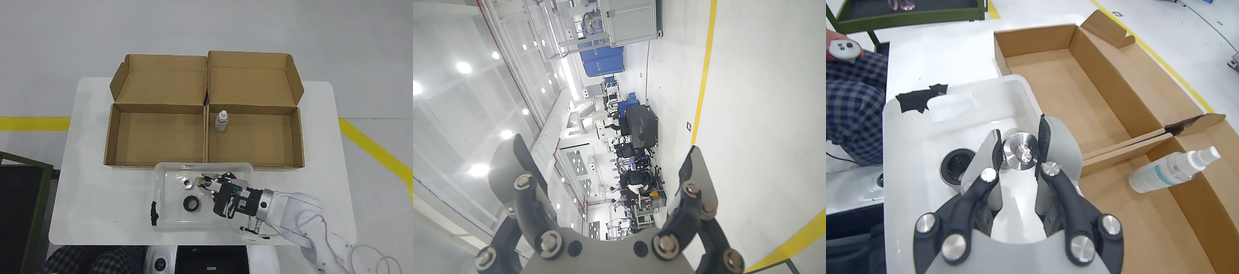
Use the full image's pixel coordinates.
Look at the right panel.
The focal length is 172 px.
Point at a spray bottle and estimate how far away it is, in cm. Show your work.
Location: (1167, 170)
Endpoints: (1169, 154), (1179, 184)
Size in pixels = sqrt((1179 - 1169)^2 + (184 - 154)^2) = 32 px
Physical size ≈ 4.2 cm
Depth = focal length * physical size / size in pixels = 172 * 4.2 / 32 = 22.6 cm
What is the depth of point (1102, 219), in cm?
7.1
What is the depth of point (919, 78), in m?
0.375
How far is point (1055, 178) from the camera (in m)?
0.085
